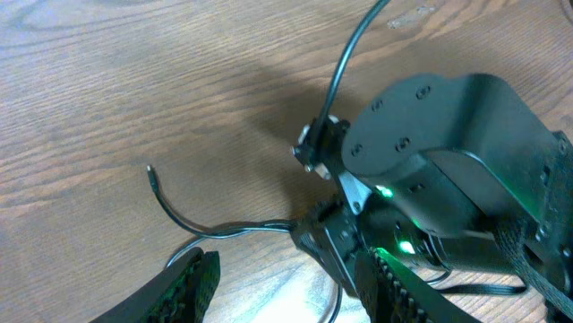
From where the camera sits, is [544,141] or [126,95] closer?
[544,141]

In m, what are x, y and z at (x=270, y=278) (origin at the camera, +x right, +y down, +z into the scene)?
(-0.019, 0.122, 0.304)

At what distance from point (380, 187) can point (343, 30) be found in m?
0.34

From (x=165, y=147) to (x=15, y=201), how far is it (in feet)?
0.54

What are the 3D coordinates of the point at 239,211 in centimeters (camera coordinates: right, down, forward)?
(-5.4, 5.5, 32.2)

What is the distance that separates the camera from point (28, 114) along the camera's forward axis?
33.9 cm

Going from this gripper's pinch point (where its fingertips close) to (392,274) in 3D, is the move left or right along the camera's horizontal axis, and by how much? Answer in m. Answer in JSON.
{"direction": "right", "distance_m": 0.028}

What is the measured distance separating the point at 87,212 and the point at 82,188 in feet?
0.09

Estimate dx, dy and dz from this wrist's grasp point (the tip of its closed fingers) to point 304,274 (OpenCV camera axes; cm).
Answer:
(1.8, 8.6, 21.2)

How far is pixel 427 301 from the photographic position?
0.06 metres

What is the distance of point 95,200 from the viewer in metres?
0.32

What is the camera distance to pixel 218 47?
0.38m

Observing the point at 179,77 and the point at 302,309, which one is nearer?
the point at 302,309

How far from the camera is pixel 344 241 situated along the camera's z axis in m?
0.21

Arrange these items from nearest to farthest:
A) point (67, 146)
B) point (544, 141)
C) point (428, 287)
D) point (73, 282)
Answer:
point (428, 287) < point (544, 141) < point (73, 282) < point (67, 146)

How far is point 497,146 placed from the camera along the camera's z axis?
0.321ft

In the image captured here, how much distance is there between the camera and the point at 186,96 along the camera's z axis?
1.176 feet

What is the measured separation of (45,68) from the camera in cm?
35.8

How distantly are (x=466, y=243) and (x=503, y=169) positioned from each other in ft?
0.22

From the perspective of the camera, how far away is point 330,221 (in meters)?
0.20

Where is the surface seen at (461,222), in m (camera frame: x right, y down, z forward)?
(0.074, 0.026, 0.124)

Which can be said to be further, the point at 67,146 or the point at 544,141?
the point at 67,146

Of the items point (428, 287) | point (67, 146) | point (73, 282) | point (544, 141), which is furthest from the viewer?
point (67, 146)

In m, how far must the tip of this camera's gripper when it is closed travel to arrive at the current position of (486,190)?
0.08

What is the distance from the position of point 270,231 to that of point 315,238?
0.344ft

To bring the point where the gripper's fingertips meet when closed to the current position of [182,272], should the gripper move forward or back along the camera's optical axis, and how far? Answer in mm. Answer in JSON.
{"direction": "back", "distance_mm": 20}

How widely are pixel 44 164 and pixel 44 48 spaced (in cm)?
15.7
